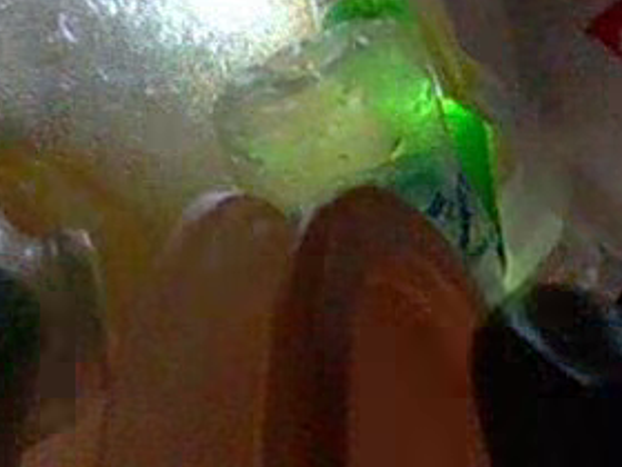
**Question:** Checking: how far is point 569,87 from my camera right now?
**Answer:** 23.1cm

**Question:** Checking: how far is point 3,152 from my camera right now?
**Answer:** 24.2cm

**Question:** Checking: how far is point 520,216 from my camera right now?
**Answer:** 24.3cm

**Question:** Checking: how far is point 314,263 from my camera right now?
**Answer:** 10.8cm

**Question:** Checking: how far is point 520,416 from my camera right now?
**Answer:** 8.9cm

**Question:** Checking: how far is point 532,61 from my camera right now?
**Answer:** 22.1cm

